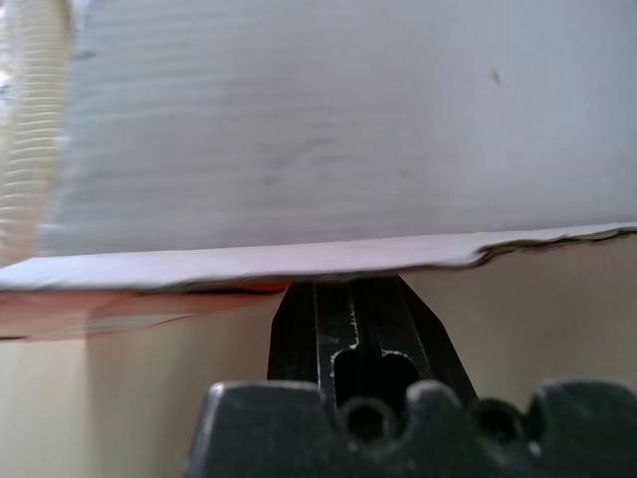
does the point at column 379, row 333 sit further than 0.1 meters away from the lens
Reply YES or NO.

NO

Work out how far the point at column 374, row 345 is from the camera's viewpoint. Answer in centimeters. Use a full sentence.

Along the camera's viewing axis, the point at column 374, row 345 is 6.3 centimeters out.

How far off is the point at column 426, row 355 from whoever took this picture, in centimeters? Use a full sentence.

The range from the camera to the point at column 426, row 355 is 6.2 centimeters.

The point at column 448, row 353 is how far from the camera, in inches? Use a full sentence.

The camera sees the point at column 448, row 353 at a depth of 2.5 inches.

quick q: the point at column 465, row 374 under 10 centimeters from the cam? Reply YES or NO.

YES

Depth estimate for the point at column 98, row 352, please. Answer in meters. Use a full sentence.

The distance between the lens and the point at column 98, row 352 is 0.117 meters.

